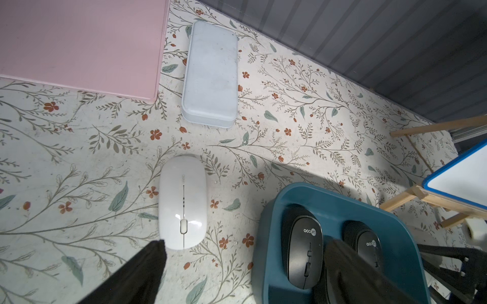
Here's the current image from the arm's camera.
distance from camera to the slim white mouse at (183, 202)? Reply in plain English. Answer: I'd estimate 205 mm.
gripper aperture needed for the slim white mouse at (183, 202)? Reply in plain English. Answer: Just about 57 mm.
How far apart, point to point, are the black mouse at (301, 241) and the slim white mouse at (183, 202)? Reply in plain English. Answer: I'd say 167 mm.
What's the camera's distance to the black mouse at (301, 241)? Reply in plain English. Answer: I'd say 237 mm.
